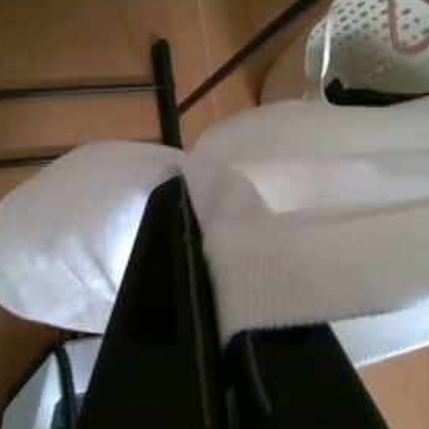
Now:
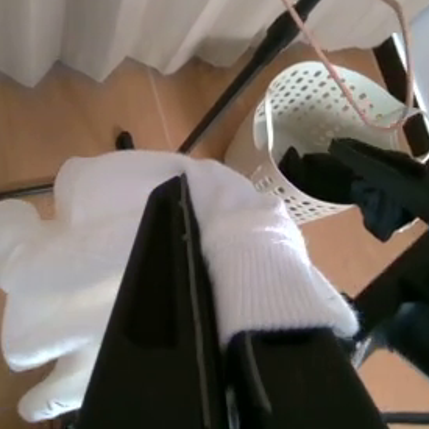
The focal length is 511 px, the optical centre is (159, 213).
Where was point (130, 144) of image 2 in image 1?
[167, 54]
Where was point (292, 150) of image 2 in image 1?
[336, 82]
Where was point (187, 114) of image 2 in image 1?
[232, 30]
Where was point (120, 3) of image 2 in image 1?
out of view
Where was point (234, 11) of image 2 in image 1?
out of view
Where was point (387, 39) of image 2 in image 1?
out of view
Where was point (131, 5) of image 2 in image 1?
out of view
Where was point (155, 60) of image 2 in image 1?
out of view
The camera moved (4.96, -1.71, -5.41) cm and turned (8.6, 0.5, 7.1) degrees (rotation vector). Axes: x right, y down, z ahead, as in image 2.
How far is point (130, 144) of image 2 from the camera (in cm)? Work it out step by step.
Same point in image 1: (167, 54)
Lens distortion: small
Corrected for the turn = (167, 54) rotated by (-8.6, -0.5, -7.1) degrees = (148, 135)
Disparity in x = 148 - 130 = 18 px
Pixels from centre = 148 - 159 = -11 px
Depth = (focal length · move right - pixels from centre · move ahead) / disparity = (511 · 4.96 - (-11) · (-5.41)) / 18 = (2534.56 - 59.51) / 18 = 2475.05 / 18 = 137.5 cm
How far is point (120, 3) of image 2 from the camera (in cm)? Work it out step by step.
Same point in image 1: out of view, so can't triangulate
Depth by eye ≈ 109.3 cm
